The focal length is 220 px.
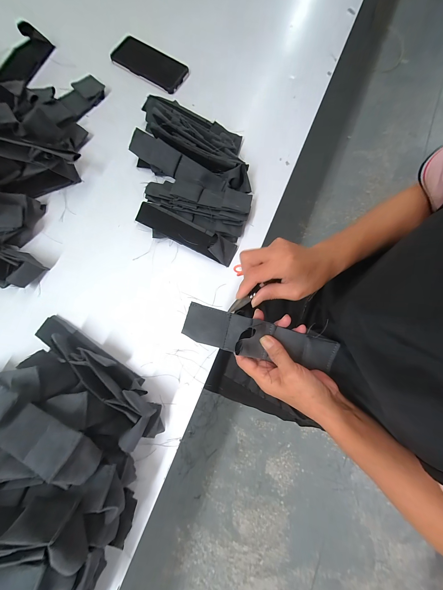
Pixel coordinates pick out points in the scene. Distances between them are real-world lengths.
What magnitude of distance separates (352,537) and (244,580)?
0.58 metres

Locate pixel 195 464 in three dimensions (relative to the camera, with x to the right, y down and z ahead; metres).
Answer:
(-0.124, 0.823, 1.046)

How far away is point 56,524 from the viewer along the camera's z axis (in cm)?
22.2

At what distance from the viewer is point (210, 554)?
1.01 metres

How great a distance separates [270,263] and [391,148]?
1.82 meters

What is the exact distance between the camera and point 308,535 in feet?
3.57

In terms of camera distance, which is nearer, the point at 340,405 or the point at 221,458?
the point at 340,405

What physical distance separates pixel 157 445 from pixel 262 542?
47.85 inches

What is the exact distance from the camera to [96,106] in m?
0.48

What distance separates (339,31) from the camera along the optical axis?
535 mm

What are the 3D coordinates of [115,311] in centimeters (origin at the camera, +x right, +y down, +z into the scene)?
(-19.3, 3.1, 39.2)

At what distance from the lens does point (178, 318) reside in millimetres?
394

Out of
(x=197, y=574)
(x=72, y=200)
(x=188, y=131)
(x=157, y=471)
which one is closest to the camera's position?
(x=157, y=471)

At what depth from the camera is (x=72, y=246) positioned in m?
0.41

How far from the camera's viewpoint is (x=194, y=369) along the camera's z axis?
0.38 m

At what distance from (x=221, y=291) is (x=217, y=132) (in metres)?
0.31

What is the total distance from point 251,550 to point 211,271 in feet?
4.69

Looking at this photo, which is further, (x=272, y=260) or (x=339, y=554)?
(x=339, y=554)

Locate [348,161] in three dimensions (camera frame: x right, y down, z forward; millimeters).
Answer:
(835, -879, 1422)

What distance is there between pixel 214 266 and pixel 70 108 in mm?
461

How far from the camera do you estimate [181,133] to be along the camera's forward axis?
39.8 cm

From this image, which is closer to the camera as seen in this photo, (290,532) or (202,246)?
(202,246)

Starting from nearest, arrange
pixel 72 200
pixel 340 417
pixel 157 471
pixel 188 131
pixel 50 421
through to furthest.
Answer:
1. pixel 340 417
2. pixel 50 421
3. pixel 157 471
4. pixel 188 131
5. pixel 72 200
